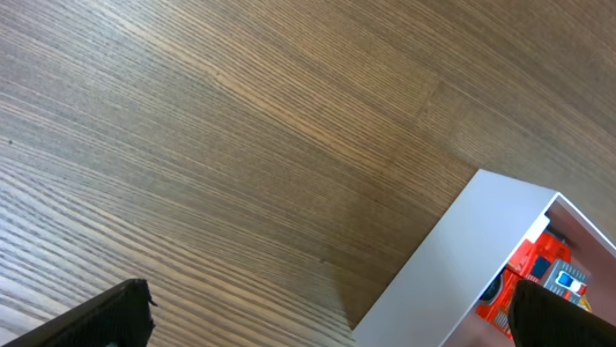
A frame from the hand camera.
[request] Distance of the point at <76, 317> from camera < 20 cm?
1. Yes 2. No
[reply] 1. Yes
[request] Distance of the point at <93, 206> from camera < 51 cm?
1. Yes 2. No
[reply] 1. Yes
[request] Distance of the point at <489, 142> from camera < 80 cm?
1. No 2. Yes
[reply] 2. Yes
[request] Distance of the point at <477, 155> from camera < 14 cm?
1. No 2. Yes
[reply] 1. No
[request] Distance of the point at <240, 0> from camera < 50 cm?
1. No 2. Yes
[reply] 2. Yes
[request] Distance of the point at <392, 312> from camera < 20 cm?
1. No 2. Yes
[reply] 1. No
